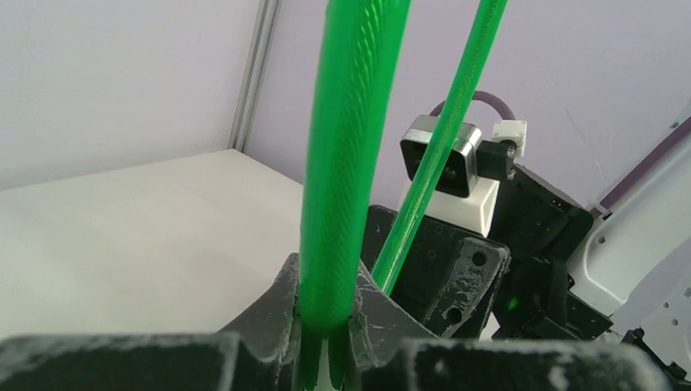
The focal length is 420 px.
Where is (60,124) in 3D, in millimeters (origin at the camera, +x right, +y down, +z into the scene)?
(-397, -99, 571)

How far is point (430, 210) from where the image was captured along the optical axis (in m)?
0.248

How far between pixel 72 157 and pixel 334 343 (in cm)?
66.1

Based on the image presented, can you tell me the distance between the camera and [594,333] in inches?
12.35

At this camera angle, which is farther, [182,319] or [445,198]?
[182,319]

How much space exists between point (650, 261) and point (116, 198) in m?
0.619

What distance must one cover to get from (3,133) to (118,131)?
16.3cm

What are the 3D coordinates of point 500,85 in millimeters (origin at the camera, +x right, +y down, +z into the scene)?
(252, -179, 696)

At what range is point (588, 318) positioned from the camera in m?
0.312

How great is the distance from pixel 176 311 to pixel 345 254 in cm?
41.3

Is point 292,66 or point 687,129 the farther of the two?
point 292,66

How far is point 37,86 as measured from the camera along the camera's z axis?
0.526 meters

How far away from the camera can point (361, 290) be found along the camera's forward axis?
105 mm

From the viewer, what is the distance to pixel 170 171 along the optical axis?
71.6 cm

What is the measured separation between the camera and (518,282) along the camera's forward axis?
0.315m

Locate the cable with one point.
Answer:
(346, 152)

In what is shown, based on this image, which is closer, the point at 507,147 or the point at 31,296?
the point at 507,147

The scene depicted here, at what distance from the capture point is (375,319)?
0.283 ft
